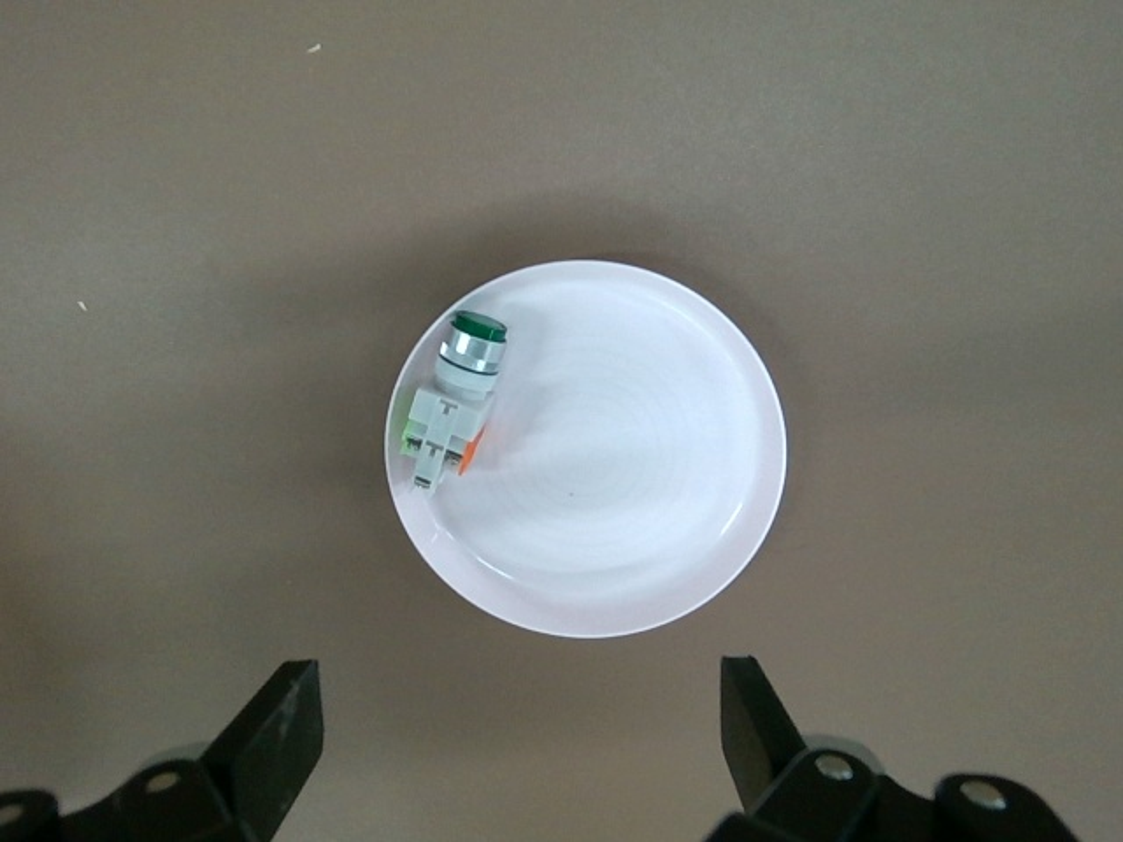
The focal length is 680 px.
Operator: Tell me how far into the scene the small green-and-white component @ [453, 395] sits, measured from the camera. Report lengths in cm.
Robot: Its depth is about 29.2 cm.
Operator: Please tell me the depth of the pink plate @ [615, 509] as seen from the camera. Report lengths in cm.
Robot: Maybe 33.5 cm.
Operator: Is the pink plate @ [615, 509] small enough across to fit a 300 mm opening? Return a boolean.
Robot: true
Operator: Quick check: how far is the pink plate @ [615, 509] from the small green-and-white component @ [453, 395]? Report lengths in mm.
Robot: It comes to 100 mm.
